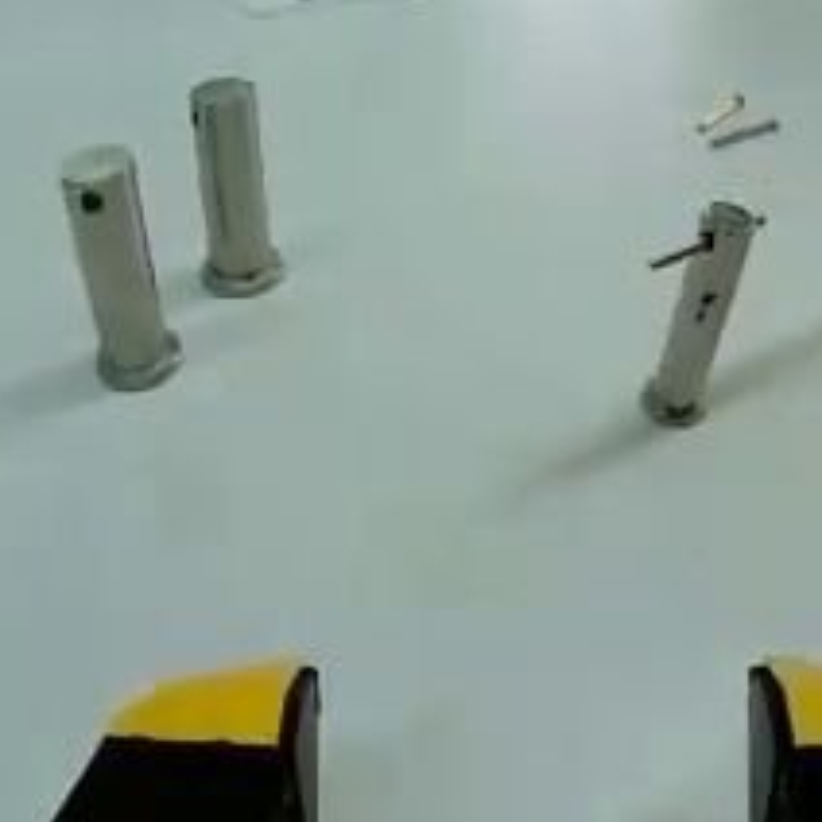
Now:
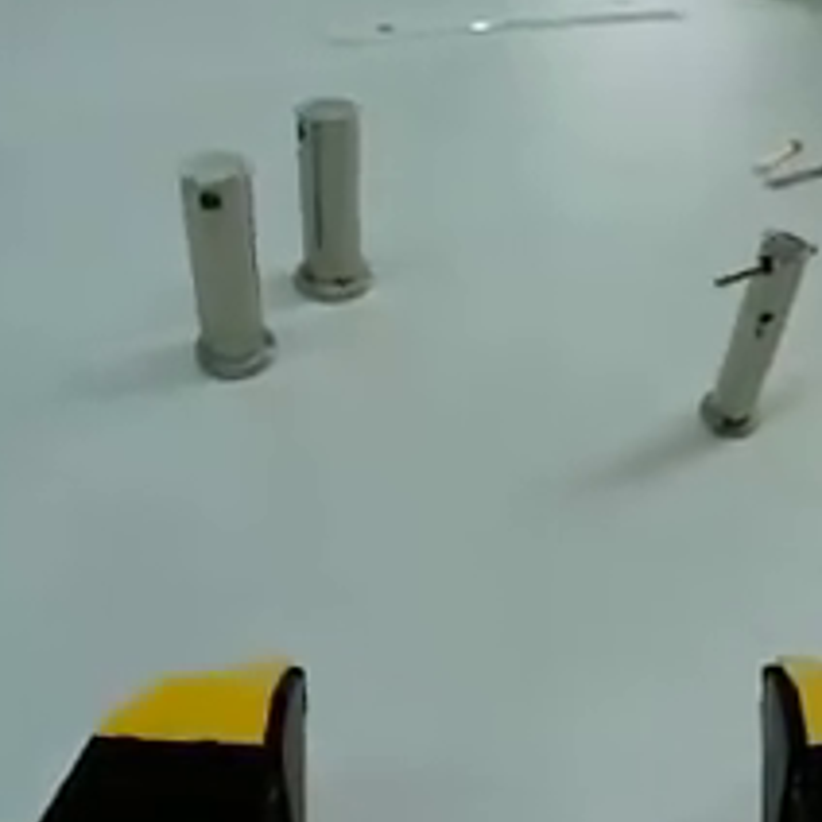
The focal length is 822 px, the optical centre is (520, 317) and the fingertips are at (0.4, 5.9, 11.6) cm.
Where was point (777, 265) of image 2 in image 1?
[719, 240]
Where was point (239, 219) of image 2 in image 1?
[127, 218]
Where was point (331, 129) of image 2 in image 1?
[227, 112]
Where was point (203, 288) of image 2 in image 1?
[96, 296]
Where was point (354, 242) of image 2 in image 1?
[261, 231]
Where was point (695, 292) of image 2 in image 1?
[631, 271]
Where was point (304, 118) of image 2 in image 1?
[198, 101]
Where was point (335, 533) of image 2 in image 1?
[252, 555]
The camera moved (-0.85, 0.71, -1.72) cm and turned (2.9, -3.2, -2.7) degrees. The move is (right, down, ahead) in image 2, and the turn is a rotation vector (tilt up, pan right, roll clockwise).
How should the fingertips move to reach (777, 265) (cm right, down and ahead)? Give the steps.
Match in image 1: (719, 240)
Lens distortion: small
With the camera's turn undone = (719, 240) rotated by (-2.9, 3.2, 2.7) degrees = (770, 292)
Shift in y = 292 - 265 = 27 px
Pixels from centre = 292 - 317 = -25 px
Depth = (focal length * move down - pixels from centre * move ahead) / shift = (822 * 0.71 - (-25) * (-1.72)) / 27 = (583.62 - 43) / 27 = 540.62 / 27 = 20.0 cm
Right of the camera ~ 6.5 cm
Down from the camera ~ -1.3 cm
From the fingertips = (right, down, depth) - fingertips = (6.5, -1.3, 20.0) - (0.4, 5.9, 11.6) = (6.1, -7.2, 8.4) cm
Between the fingers? no
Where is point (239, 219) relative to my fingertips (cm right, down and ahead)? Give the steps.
Match in image 1: (127, 218)
Lens distortion: too large to triangulate
Estimated depth ~ 21.1 cm
Right of the camera ~ -7.6 cm
Down from the camera ~ -2.7 cm
From the fingertips = (right, down, depth) - fingertips = (-7.6, -2.7, 21.1) - (0.4, 5.9, 11.6) = (-8.0, -8.6, 9.5) cm
Between the fingers? no
